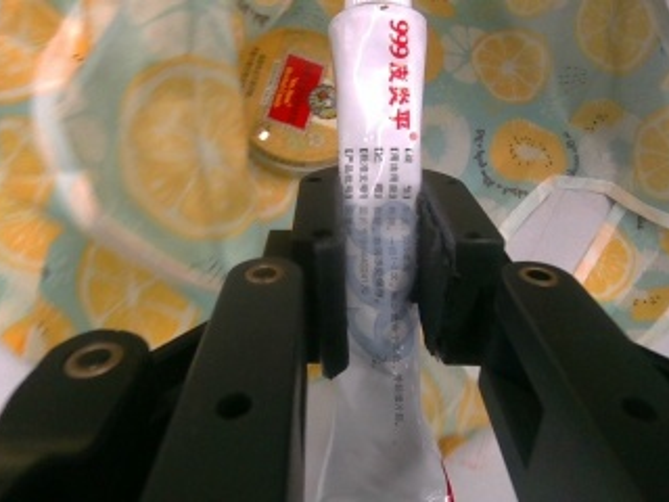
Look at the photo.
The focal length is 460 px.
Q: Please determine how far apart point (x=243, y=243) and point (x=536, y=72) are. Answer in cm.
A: roughly 22.6 cm
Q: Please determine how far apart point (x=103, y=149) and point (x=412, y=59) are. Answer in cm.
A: roughly 9.2 cm
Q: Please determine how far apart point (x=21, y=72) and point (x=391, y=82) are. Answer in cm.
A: roughly 12.7 cm
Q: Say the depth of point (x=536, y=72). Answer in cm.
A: The depth is 27.3 cm.
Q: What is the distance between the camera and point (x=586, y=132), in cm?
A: It's 26.3 cm away.
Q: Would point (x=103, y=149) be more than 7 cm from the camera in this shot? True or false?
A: True
